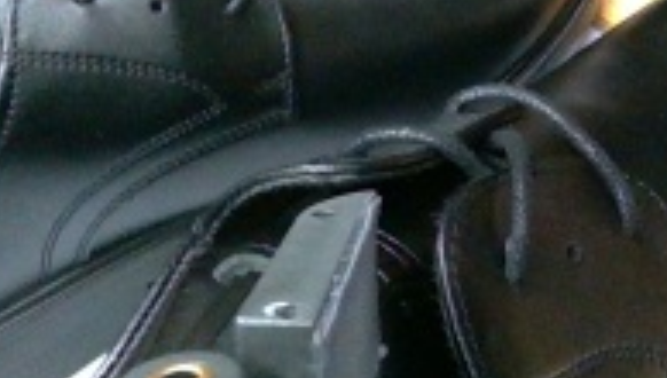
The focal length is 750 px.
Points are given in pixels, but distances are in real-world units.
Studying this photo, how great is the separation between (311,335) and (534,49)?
0.200m

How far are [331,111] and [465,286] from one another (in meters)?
0.127

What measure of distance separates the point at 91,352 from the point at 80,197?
56 millimetres

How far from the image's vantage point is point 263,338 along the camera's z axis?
0.231ft

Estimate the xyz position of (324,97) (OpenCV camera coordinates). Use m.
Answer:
(-0.002, -0.027, 0.222)

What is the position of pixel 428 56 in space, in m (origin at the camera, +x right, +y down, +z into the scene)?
(0.030, -0.041, 0.233)

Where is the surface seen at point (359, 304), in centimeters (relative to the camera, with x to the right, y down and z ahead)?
(0.3, 1.3, 8.6)

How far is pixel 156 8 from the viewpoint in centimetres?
20.6

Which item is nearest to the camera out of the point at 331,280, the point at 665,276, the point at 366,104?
the point at 331,280

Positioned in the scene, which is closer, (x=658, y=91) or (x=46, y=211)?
(x=658, y=91)

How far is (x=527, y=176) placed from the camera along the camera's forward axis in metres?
0.113

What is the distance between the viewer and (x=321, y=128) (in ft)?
0.739

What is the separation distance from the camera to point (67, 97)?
19.5 cm

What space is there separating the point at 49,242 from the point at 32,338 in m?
0.033

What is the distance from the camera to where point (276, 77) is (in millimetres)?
216

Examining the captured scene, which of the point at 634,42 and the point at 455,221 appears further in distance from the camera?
the point at 634,42

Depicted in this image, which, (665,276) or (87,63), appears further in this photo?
(87,63)

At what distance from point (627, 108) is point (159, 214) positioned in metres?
0.131

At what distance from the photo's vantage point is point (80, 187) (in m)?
0.206

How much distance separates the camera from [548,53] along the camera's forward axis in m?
0.250

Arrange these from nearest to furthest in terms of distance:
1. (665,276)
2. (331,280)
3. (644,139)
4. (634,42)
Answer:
(331,280) → (665,276) → (644,139) → (634,42)

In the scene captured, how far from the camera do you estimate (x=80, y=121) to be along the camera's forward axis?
7.81 inches

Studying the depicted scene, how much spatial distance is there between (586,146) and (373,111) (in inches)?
4.25
